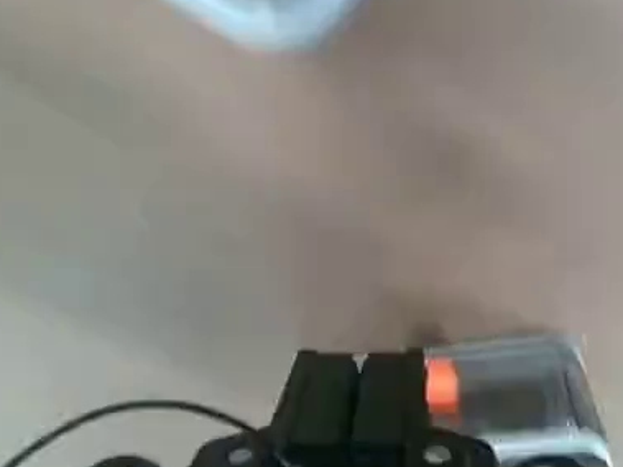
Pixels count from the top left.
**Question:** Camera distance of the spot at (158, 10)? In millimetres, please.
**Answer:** 216 millimetres

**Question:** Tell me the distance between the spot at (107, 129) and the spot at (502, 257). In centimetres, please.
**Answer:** 16 centimetres

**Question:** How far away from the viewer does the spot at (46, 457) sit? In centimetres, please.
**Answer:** 39 centimetres

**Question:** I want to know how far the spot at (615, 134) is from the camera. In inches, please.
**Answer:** 9 inches

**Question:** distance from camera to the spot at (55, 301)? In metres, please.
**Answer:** 0.31 metres

